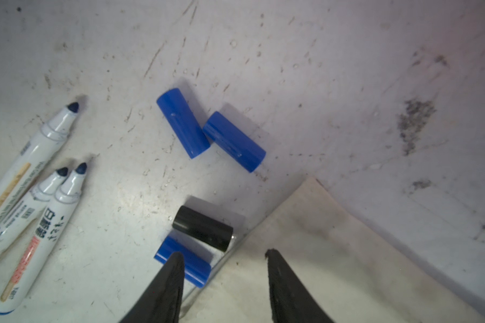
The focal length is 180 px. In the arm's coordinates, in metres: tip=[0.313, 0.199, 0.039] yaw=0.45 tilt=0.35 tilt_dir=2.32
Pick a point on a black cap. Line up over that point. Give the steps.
Black cap: at (203, 232)
Going straight down, the gripper lands at: (222, 249)
Offset right in the picture ≈ -0.011 m
Offset up in the picture ≈ 0.009 m
Picture right, in the arm's axes = (cos(yaw), sin(yaw)) = (cos(0.45), sin(0.45)) = (0.900, 0.435)
Picture up, in the arm's axes = (-sin(yaw), cos(yaw)) = (-0.435, 0.900)
Move = offset right × picture right + offset up × picture up = -0.011 × (0.900, 0.435) + 0.009 × (-0.435, 0.900) = (-0.014, 0.003) m
Target = tip + move = (0.313, 0.199) + (-0.014, 0.003) = (0.299, 0.202) m
Distance to move = √((-0.014)² + 0.003²) = 0.014 m
Lined up already (within 0.02 m)? 0.014 < 0.02, so yes
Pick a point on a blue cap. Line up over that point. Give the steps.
Blue cap: at (197, 268)
Going straight down, the gripper lands at: (222, 249)
Offset right in the picture ≈ -0.016 m
Offset up in the picture ≈ -0.015 m
Picture right, in the arm's axes = (cos(yaw), sin(yaw)) = (cos(0.45), sin(0.45)) = (0.900, 0.435)
Picture up, in the arm's axes = (-sin(yaw), cos(yaw)) = (-0.435, 0.900)
Move = offset right × picture right + offset up × picture up = -0.016 × (0.900, 0.435) + (-0.015) × (-0.435, 0.900) = (-0.008, -0.020) m
Target = tip + move = (0.313, 0.199) + (-0.008, -0.020) = (0.305, 0.179) m
Distance to move = √((-0.008)² + (-0.020)²) = 0.022 m
Lined up already (within 0.02 m)? 0.022 ≥ 0.02, so no
